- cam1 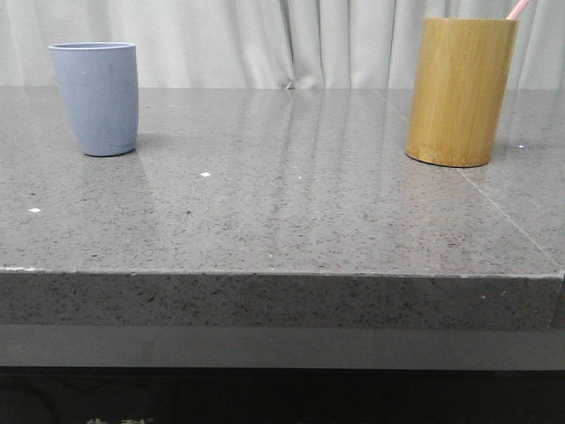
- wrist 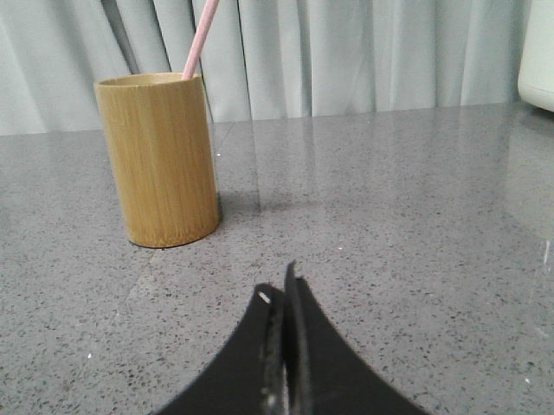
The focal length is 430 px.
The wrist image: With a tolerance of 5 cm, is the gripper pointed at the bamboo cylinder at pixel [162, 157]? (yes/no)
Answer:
No
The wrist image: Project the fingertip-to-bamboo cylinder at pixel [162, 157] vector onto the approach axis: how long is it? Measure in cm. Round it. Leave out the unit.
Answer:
21
